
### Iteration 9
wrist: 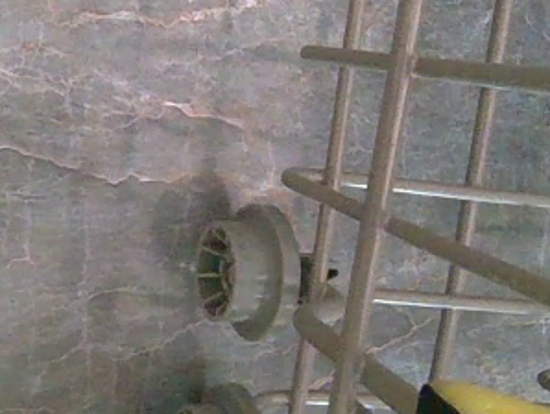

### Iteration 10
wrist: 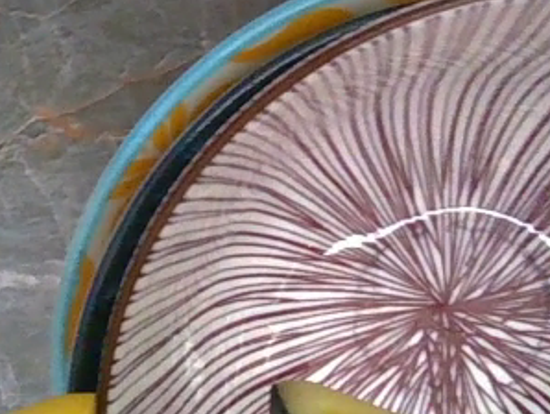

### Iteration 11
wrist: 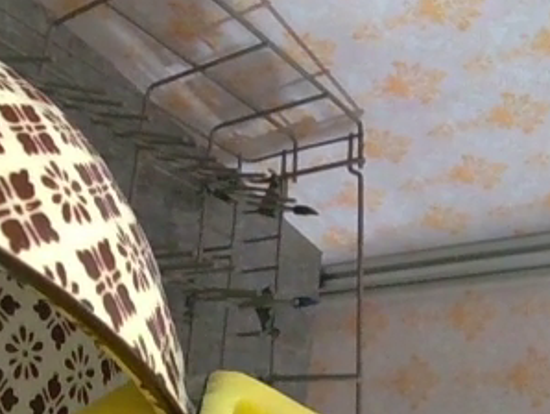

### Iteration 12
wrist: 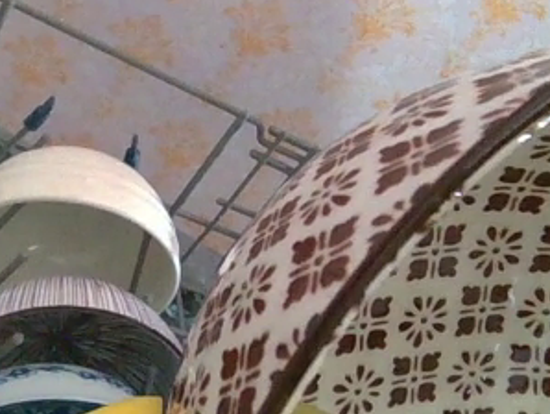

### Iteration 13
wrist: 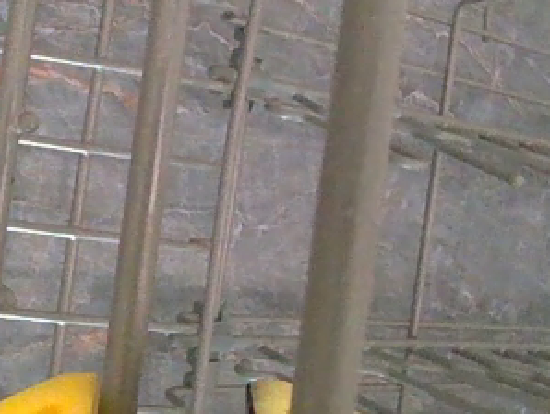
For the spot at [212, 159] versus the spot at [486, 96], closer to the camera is the spot at [212, 159].
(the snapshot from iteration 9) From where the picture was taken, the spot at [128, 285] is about 202 millimetres away.
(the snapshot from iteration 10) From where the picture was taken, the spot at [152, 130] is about 99 millimetres away.
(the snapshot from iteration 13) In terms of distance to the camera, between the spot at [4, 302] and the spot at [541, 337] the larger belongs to the spot at [541, 337].
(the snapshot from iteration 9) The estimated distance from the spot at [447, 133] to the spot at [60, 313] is 134 millimetres.
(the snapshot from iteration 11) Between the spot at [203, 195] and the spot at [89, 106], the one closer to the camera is the spot at [89, 106].
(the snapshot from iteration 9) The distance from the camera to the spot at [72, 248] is 192 millimetres.
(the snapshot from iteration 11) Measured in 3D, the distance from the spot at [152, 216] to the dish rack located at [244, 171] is 135 millimetres.
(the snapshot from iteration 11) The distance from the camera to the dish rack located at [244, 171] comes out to 751 millimetres.
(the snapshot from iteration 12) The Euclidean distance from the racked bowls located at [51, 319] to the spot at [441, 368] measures 168 millimetres.
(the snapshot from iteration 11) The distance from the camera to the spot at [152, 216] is 652 millimetres.
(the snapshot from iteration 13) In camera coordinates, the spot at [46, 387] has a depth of 86 millimetres.
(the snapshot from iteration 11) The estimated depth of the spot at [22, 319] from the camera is 128 millimetres.
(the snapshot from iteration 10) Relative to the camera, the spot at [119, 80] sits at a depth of 146 millimetres.
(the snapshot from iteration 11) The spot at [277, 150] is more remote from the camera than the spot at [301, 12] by 160 millimetres.
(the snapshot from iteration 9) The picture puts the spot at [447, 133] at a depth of 242 millimetres.
